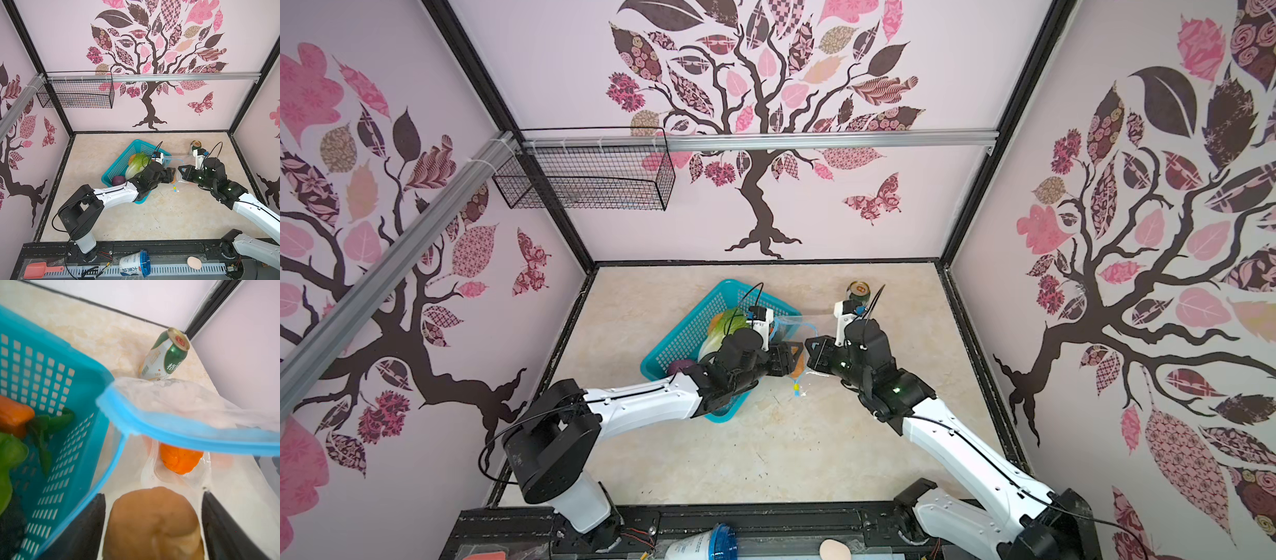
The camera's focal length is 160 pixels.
gripper to the basket near (22, 359): go left or go right? Tell me briefly.
Pretty sure it's left.

What's the distance between the gripper's fingertips and the potato near (155, 521)? Tell me briefly.
Around 0.013 m, I'd say.

Going 0.04 m along the direction the fingers point: short of the basket near (22, 359) still?
Yep

Vertically, in the gripper's view, how far is the basket near (22, 359) from the jaws' center line? Tell me briefly.
Jog 0.061 m up.

